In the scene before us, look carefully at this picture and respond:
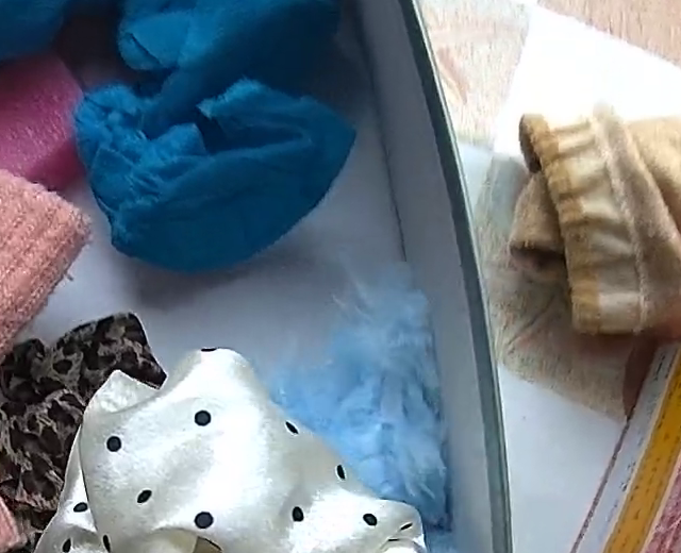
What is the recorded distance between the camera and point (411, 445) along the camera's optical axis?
5.27 inches

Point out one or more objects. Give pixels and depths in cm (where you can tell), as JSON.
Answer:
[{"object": "tan knit sock", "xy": [645, 220], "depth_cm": 15.3}, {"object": "cream polka-dot scrunchie", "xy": [230, 518], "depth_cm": 8.5}, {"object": "leopard scrunchie", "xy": [49, 401]}]

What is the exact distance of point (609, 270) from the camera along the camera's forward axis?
162mm

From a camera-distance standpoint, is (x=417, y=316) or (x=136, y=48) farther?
(x=136, y=48)

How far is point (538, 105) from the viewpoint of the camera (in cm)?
20.4

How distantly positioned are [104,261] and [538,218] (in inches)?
5.10

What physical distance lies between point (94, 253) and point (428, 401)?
0.119 meters

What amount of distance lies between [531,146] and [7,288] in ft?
0.464

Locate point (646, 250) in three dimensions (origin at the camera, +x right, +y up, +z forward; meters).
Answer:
(0.077, 0.011, 0.155)

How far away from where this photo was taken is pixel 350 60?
19.2cm

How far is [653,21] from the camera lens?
0.208 meters

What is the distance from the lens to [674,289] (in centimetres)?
15.4

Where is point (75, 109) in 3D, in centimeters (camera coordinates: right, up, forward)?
(-7.6, 5.5, 18.4)

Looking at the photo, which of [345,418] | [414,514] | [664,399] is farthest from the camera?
[664,399]

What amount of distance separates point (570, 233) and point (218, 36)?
0.102m

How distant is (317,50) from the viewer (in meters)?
0.177

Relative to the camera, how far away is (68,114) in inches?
7.38

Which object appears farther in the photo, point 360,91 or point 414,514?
point 360,91
